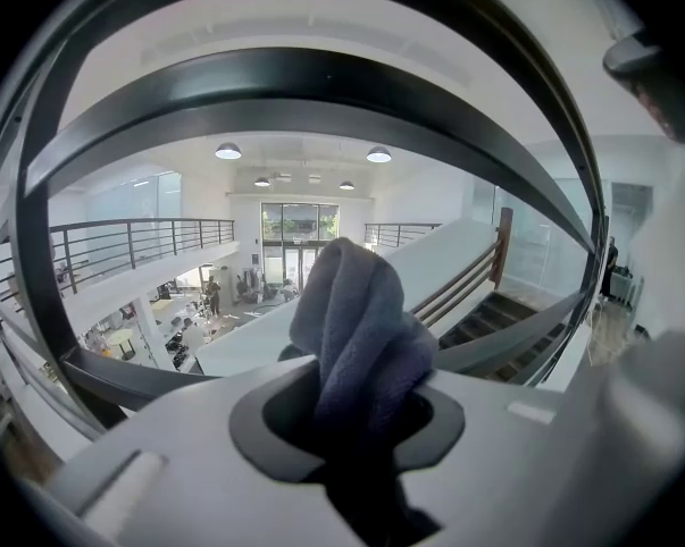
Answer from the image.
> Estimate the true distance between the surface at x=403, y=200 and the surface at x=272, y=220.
14.8ft
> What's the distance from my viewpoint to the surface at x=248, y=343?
4.6ft
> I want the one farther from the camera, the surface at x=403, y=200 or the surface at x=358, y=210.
the surface at x=358, y=210
